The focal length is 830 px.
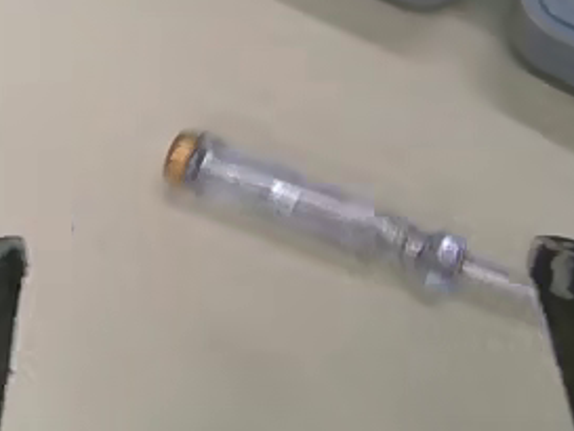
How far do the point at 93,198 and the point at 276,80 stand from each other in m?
0.052

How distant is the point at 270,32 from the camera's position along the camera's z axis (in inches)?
8.04

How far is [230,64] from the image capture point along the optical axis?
0.657 ft

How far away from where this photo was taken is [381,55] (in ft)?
0.668

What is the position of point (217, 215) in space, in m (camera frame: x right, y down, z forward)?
(-0.016, 0.000, 0.188)

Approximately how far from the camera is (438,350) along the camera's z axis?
7.11 inches

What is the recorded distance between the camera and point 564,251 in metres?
0.100

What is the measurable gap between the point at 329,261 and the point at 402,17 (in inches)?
2.62

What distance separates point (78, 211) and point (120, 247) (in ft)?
0.043

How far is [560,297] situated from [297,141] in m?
0.102

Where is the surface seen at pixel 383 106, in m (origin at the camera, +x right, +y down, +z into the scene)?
(0.023, -0.026, 0.199)

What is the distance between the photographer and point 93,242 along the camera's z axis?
184 millimetres

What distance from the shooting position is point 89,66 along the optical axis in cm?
19.8

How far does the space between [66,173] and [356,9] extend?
0.083 meters

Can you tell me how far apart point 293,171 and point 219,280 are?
3.1 centimetres

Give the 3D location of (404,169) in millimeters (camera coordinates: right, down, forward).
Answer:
(27, -11, 193)

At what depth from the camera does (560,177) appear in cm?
19.5

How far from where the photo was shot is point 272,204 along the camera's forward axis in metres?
0.189
